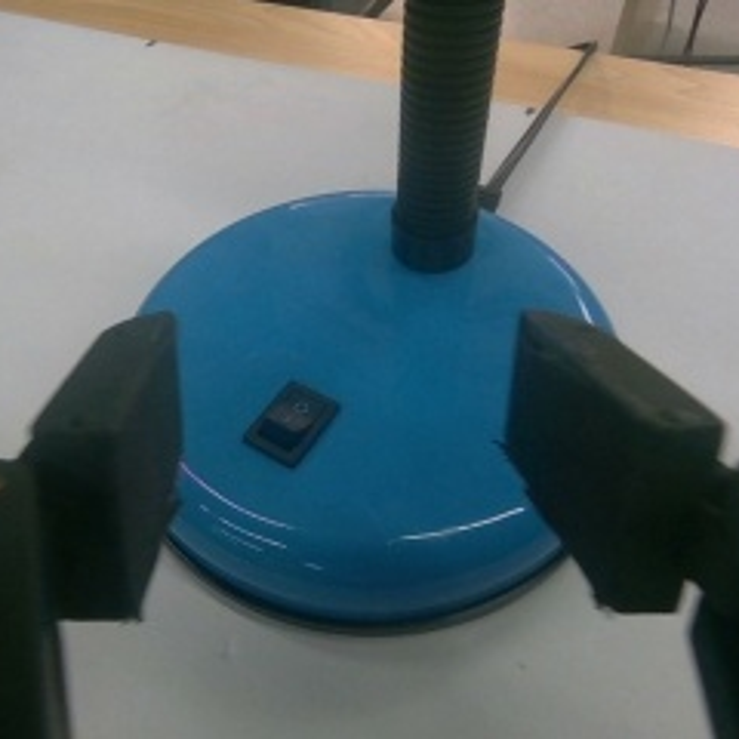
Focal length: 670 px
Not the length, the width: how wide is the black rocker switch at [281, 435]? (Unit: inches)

0.6 in

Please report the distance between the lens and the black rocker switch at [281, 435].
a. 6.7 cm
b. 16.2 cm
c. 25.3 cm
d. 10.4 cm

b

